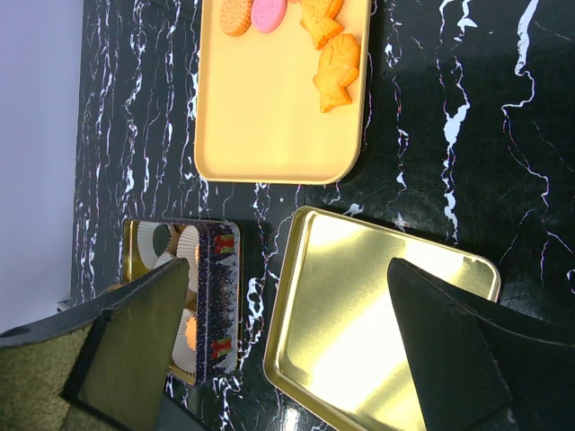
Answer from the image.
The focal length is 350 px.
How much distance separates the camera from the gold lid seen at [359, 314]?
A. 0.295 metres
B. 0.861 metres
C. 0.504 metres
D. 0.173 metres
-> A
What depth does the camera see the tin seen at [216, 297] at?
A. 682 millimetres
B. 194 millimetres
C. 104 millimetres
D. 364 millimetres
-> D
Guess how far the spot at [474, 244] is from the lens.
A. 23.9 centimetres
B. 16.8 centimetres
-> A
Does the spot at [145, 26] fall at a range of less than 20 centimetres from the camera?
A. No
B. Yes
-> A
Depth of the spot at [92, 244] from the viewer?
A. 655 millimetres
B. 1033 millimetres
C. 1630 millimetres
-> A
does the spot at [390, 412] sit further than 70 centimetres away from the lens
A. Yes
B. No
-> B
